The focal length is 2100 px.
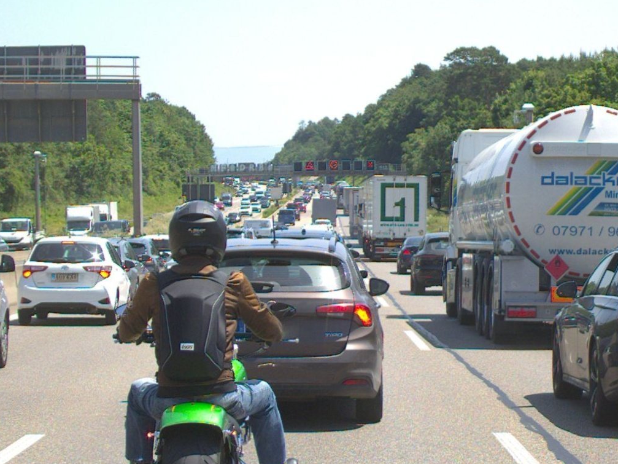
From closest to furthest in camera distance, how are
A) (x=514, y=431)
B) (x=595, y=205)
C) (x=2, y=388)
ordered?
(x=514, y=431) < (x=2, y=388) < (x=595, y=205)

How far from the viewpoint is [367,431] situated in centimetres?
1612

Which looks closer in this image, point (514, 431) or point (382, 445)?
point (382, 445)

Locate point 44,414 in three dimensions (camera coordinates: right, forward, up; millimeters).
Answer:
(-2194, 17465, -1501)

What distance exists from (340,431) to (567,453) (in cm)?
210

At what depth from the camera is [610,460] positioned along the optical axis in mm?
14253

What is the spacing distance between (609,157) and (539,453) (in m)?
14.4

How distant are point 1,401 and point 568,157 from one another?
39.3ft

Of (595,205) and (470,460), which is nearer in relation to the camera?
(470,460)

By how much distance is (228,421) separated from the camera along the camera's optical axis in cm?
933

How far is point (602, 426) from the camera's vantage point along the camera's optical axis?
1683 centimetres

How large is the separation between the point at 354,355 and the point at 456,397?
3.78 meters

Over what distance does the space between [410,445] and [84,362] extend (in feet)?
32.5

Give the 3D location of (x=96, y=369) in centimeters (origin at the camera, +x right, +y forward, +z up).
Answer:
(-237, 2345, -152)

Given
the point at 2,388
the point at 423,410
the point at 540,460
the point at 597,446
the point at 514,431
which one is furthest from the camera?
the point at 2,388

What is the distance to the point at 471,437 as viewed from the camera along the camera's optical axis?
15.9m

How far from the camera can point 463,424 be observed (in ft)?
55.8

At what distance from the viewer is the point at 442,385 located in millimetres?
21062

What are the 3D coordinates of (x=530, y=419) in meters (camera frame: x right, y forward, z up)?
(1.84, 17.40, -1.54)

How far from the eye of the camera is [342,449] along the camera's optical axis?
14819 millimetres

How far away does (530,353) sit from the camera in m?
27.0

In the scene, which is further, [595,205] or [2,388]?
[595,205]

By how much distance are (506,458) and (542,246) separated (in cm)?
1500
